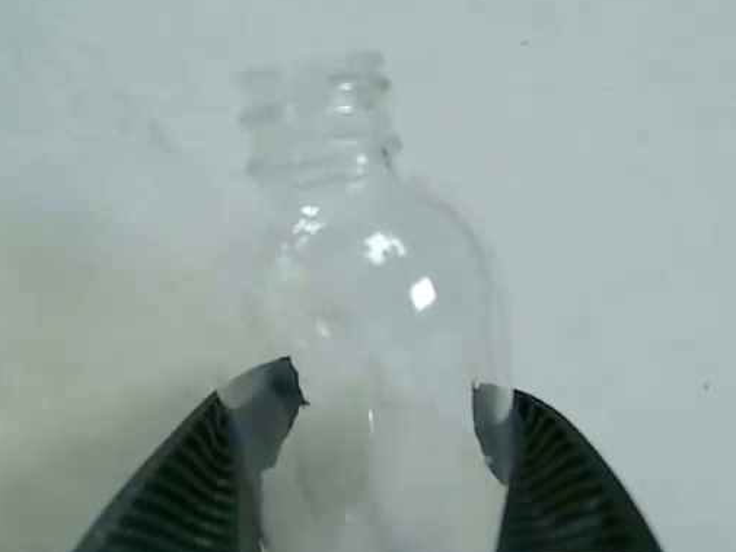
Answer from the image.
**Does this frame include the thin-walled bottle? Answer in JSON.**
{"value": true}

